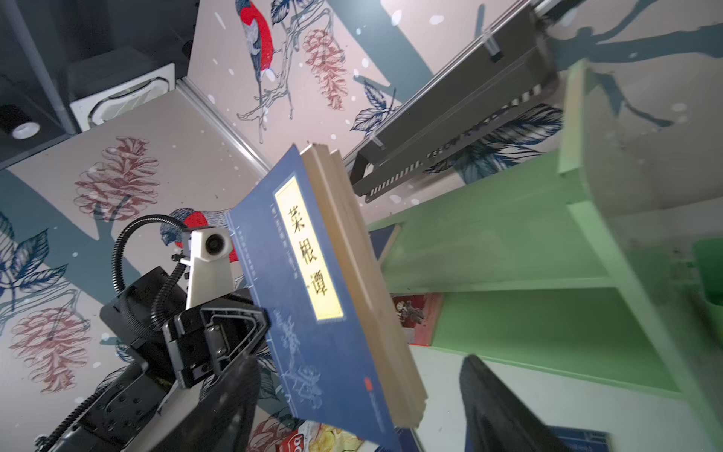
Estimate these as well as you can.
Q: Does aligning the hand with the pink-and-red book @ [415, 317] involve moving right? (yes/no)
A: yes
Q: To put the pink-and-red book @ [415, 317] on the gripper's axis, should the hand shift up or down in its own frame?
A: down
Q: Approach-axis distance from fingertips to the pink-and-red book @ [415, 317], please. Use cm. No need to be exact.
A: about 31 cm
